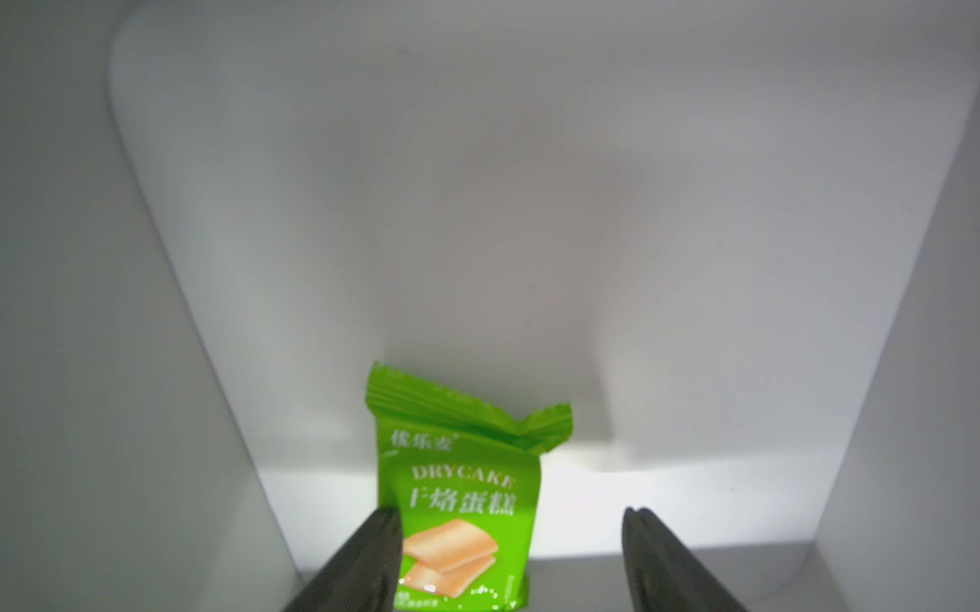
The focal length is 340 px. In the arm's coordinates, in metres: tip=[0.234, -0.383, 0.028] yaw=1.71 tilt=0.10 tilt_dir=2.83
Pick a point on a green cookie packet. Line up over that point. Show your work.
Green cookie packet: pixel (457, 455)
Where the gripper would land: (496, 507)
Error right in the image ≈ -0.009 m
Error up in the image ≈ 0.019 m
Image right, in the arm's axes = (cos(yaw), sin(yaw)) = (cos(1.71), sin(1.71)) = (-0.139, 0.990)
Image up, in the arm's axes = (-sin(yaw), cos(yaw)) = (-0.990, -0.139)
Move = error right · image right + error up · image up = -0.009 · (-0.139, 0.990) + 0.019 · (-0.990, -0.139) = (-0.018, -0.012) m
Goal = tip + move = (0.234, -0.383) + (-0.018, -0.012) = (0.216, -0.395) m
Distance to move = √((-0.018)² + (-0.012)²) = 0.022 m
Lined up to begin with (within 0.02 m)? 0.022 ≥ 0.02, so no
